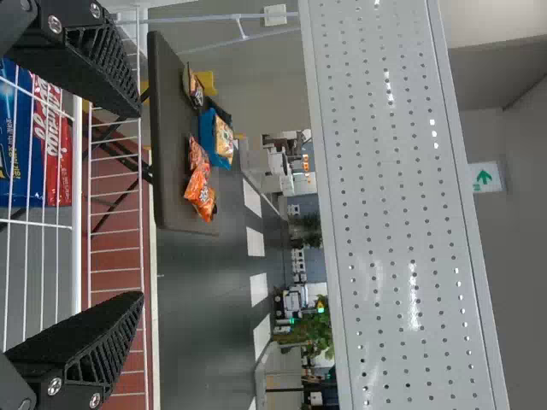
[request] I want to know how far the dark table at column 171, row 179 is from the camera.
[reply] About 1.240 metres
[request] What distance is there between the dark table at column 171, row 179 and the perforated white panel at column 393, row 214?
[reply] About 0.981 metres
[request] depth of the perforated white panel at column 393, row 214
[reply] About 0.425 metres
